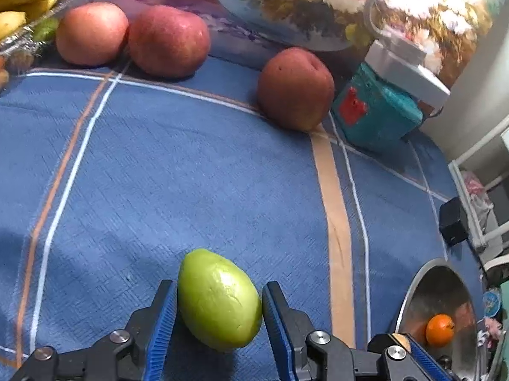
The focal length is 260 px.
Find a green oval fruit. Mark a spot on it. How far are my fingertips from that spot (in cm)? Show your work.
Where the fingertips would meet: pixel (215, 286), depth: about 13.1 cm
Green oval fruit: pixel (218, 303), depth: about 11.4 cm
Forward = object depth - fingertip depth = 11.4 - 13.1 = -1.7 cm
Right of the fingertips: about 0.1 cm
Down from the fingertips: about 0.4 cm
Straight-line distance = sqrt(forward^2 + right^2 + down^2) = sqrt((-1.7)^2 + 0.1^2 + 0.4^2) = 1.7 cm
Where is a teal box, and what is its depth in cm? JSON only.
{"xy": [375, 109], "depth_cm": 22.4}
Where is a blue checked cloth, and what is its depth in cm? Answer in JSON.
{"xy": [126, 182], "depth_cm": 16.5}
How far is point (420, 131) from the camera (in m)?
0.41
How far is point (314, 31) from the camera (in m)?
0.23
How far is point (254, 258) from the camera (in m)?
0.17
